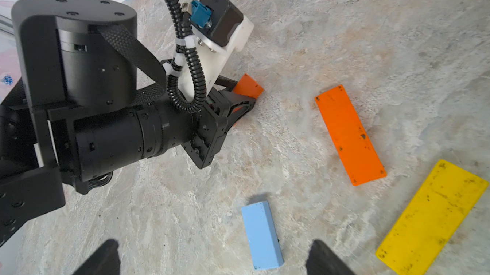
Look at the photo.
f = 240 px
Left or right of the claw is the yellow block at (x=451, y=190)? Tell me briefly. Should be right.
Left or right of the claw is the light blue block at (x=261, y=234)? Tell me briefly. Should be right.
Left or right of the claw is the orange block at (x=363, y=166)? Tell me briefly. Should be right.
How far should I advance the hand so its fingertips are level with the orange block at (x=363, y=166)? Tell me briefly. 12.0 cm more.
Report the distance the yellow block at (x=451, y=190) lies ahead of the fingertips along the gripper's heading. Tell me briefly. 8.3 cm or so.
Is the light blue block at (x=261, y=234) still farther away than 5 cm along the line the tool tip is pointing? yep
